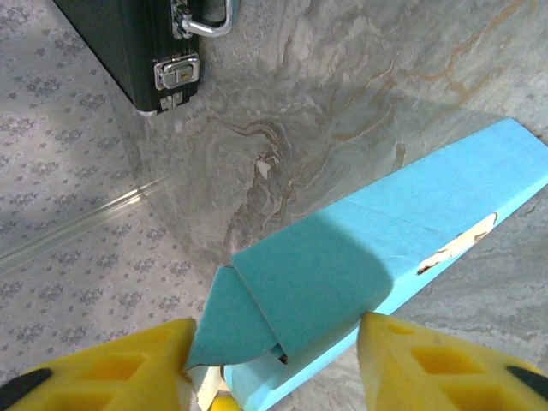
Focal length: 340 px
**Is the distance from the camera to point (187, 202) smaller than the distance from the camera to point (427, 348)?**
No

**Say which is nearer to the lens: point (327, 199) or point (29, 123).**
point (327, 199)

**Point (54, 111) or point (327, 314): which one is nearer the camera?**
point (327, 314)

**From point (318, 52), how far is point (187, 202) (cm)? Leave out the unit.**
42.8

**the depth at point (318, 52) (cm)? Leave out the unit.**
19.6

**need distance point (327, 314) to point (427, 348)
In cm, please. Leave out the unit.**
2.4

